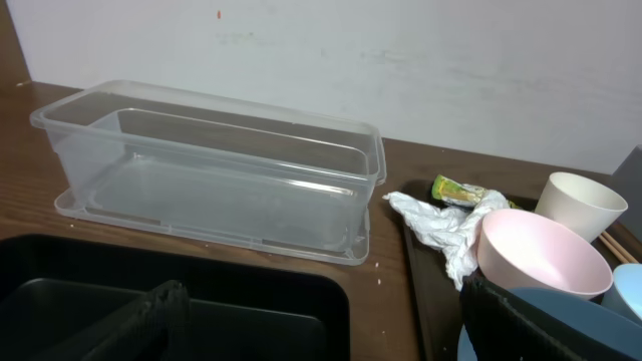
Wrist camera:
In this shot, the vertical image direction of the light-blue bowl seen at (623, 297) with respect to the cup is down.
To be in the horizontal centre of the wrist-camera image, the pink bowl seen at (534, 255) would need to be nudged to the left.
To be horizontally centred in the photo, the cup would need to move left.
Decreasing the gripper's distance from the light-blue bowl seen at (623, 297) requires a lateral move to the right.
